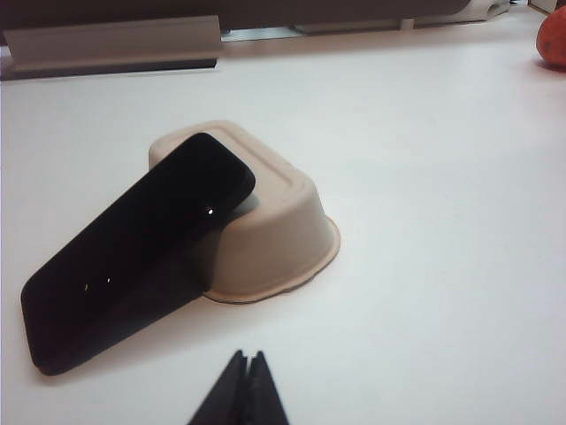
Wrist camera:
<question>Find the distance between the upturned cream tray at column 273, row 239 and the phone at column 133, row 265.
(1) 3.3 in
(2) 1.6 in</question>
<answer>(1)</answer>
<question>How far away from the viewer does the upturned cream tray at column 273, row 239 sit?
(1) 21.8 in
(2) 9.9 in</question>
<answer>(2)</answer>
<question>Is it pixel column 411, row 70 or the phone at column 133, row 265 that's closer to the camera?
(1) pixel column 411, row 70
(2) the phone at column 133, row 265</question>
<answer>(2)</answer>
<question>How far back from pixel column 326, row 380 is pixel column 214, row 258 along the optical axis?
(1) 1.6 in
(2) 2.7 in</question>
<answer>(1)</answer>
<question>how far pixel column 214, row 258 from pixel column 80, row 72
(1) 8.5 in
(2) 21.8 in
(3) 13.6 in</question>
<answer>(2)</answer>
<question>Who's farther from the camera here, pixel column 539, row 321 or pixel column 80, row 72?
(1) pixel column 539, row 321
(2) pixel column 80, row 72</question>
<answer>(2)</answer>
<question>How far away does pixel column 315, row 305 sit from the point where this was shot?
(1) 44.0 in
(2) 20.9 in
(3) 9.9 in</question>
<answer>(3)</answer>
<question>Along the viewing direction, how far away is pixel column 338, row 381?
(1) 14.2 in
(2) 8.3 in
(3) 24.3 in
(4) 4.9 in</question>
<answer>(2)</answer>
